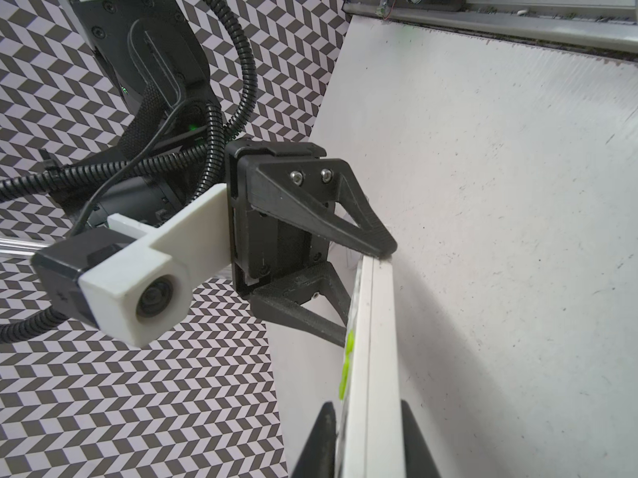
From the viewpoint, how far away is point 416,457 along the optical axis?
6.1 cm

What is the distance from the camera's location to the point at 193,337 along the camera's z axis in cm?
68.7

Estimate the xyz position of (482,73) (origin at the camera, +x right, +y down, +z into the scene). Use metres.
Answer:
(0.170, -0.159, 0.269)

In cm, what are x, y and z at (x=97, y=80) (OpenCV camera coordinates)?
(-42.0, -28.3, 62.5)

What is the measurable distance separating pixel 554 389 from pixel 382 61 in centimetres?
46.5

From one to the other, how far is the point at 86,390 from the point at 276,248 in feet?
1.919

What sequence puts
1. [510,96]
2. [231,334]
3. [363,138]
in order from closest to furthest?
[510,96] < [363,138] < [231,334]

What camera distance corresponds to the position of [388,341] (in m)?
0.087

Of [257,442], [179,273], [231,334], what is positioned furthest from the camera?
[231,334]

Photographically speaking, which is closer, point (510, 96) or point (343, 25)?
point (510, 96)

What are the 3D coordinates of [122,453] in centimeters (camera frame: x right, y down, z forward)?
(-33.0, 34.3, 48.5)

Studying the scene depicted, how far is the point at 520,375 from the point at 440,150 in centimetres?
22.9

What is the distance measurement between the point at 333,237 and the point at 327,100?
1.882ft

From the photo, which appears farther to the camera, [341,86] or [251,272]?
[341,86]

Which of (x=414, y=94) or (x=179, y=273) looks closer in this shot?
(x=179, y=273)

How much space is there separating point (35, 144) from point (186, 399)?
1.862 feet

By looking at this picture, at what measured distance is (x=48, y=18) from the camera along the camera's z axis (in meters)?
0.572

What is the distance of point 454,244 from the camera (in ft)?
0.853

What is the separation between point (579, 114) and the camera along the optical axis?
184mm

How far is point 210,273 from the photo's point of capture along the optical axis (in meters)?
0.181

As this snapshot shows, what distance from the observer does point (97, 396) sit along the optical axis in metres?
0.539

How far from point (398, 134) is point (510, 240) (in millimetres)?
218

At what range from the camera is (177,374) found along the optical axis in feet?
2.004
